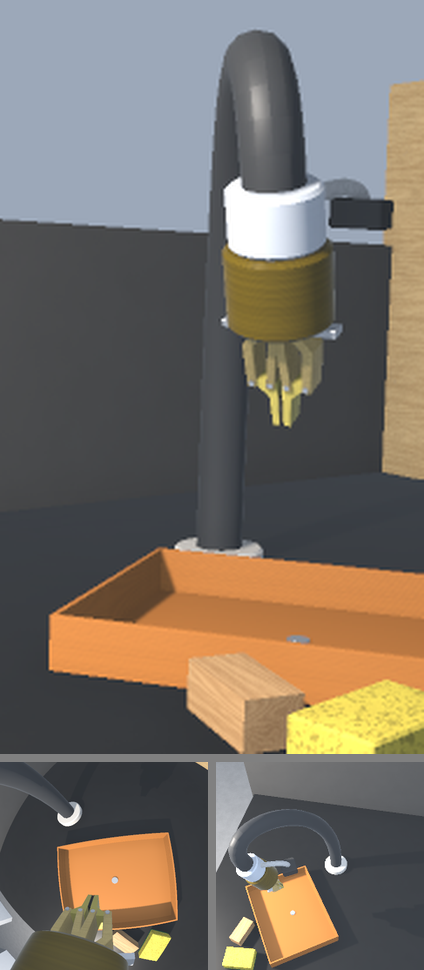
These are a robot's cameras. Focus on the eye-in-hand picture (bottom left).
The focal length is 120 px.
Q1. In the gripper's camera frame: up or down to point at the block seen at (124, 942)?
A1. down

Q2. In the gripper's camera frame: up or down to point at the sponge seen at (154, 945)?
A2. down

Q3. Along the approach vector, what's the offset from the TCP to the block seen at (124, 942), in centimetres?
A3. 7.2

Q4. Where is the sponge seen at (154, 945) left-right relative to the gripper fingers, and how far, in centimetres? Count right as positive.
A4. 13.4

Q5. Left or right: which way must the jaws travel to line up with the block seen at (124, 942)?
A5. right

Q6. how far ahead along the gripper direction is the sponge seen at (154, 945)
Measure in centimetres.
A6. 6.0

